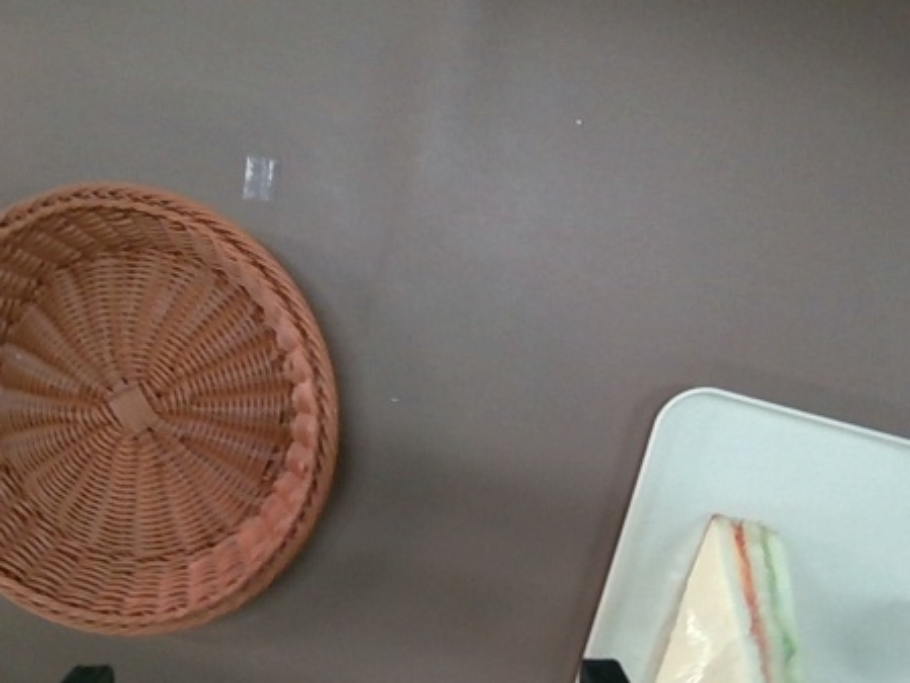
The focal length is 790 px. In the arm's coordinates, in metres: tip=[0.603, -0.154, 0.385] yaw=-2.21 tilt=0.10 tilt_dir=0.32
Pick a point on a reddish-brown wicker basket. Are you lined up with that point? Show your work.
Reddish-brown wicker basket: pixel (118, 390)
Where the gripper would land: (427, 402)
Offset right in the image ≈ -0.216 m
Offset up in the image ≈ 0.010 m
Image right, in the arm's axes = (cos(yaw), sin(yaw)) = (cos(-2.21), sin(-2.21)) = (-0.597, -0.803)
Image up, in the arm's axes = (-sin(yaw), cos(yaw)) = (0.803, -0.597)
Move = offset right × image right + offset up × image up = -0.216 × (-0.597, -0.803) + 0.010 × (0.803, -0.597) = (0.137, 0.167) m
New position = tip + move = (0.603, -0.154) + (0.137, 0.167) = (0.740, 0.013) m
Distance to move = √(0.137² + 0.167²) = 0.216 m
Lined up (within 0.02 m)? 0.216 ≥ 0.02, so no
